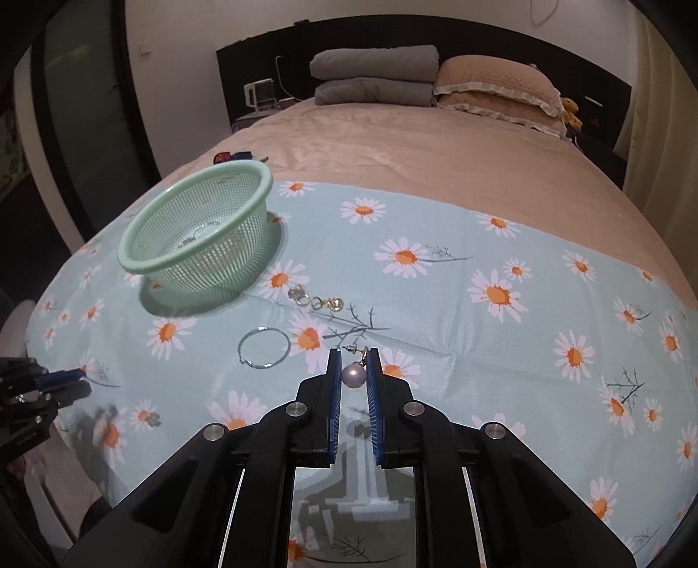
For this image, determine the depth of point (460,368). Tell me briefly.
Its depth is about 19.5 cm.

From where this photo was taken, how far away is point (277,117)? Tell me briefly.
It's 94.4 cm away.

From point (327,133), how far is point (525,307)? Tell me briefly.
Looks like 66.3 cm.

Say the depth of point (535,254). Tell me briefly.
Looks like 27.4 cm.

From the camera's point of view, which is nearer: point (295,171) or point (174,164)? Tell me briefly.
Point (295,171) is closer.

